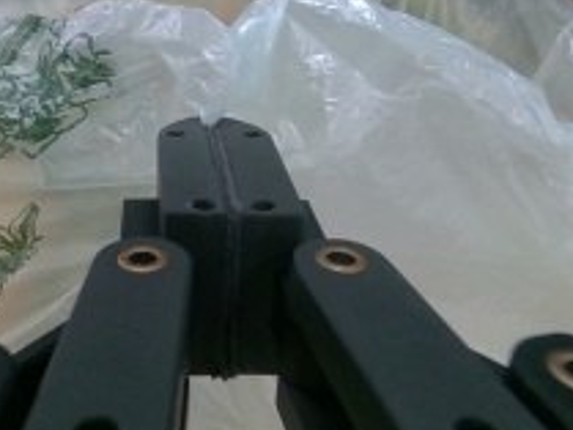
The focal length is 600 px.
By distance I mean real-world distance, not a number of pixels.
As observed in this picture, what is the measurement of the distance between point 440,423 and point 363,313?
0.01 m

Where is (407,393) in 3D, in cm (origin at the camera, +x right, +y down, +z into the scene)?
(1.0, 1.6, 5.7)

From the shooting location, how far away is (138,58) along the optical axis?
155mm

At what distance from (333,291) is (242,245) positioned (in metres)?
0.02

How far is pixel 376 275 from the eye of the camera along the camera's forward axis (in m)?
0.07

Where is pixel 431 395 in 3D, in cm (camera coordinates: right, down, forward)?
(1.3, 1.6, 5.8)

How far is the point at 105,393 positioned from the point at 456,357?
3.4 centimetres

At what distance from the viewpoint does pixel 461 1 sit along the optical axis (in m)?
0.25

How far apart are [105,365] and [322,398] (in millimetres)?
31

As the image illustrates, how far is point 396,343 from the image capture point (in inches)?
2.49

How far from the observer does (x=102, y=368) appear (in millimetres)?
54

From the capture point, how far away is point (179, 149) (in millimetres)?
100

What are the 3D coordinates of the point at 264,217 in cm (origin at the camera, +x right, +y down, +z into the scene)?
(-0.3, 0.0, 8.3)

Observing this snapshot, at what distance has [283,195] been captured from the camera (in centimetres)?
8.9

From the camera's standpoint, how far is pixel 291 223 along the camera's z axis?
0.277 ft

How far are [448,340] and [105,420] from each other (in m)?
0.04

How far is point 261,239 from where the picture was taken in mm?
84
